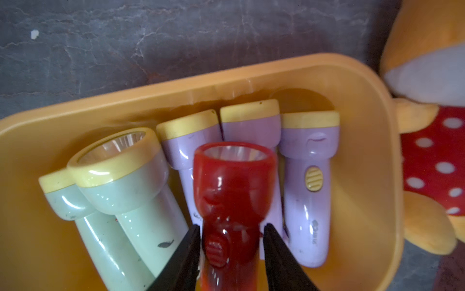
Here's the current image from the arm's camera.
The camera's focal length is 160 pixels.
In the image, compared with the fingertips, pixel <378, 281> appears lower.
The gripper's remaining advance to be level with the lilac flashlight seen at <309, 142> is 4.2 cm.
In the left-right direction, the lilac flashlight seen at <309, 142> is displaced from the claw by 5.6 cm right.
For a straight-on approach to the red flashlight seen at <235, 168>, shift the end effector 0.2 cm right and 4.5 cm up.
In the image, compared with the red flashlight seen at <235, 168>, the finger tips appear lower.
